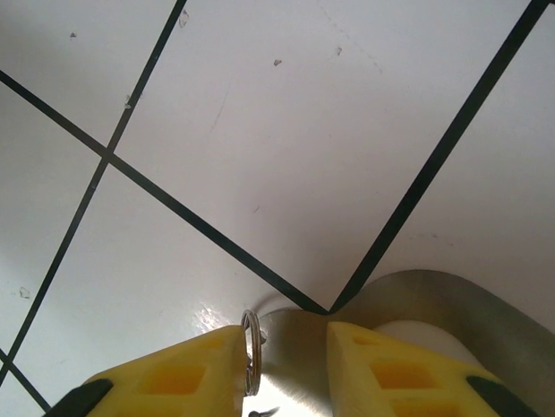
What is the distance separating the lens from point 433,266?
0.093 meters

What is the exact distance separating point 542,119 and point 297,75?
6.5cm

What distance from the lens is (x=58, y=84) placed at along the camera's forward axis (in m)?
0.142

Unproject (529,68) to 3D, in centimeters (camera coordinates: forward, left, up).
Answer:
(8.6, -6.2, 3.4)

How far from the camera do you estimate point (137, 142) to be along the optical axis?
0.418 ft

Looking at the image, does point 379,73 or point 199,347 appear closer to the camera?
point 199,347

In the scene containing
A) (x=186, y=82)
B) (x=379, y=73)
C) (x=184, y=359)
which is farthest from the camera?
(x=186, y=82)

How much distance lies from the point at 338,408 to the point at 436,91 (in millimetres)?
83

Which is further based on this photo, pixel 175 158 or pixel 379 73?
pixel 175 158

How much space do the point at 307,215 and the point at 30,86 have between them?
13.1 centimetres

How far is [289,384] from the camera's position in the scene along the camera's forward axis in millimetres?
105

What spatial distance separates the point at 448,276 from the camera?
0.299 feet

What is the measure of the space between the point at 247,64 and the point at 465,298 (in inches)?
3.65

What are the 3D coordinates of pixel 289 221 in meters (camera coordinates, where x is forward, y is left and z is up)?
(0.107, -0.004, -0.004)

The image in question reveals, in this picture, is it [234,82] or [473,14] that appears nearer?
[473,14]

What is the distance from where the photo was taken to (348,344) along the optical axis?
2.98 inches

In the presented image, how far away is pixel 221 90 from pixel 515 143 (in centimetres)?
8.6

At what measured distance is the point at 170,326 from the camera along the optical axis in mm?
121

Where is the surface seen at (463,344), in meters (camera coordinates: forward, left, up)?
(0.090, -0.048, -0.035)

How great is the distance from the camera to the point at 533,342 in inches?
3.33

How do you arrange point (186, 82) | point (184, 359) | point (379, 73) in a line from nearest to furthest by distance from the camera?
point (184, 359) < point (379, 73) < point (186, 82)

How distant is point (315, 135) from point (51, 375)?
0.455ft

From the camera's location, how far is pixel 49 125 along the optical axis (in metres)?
0.143
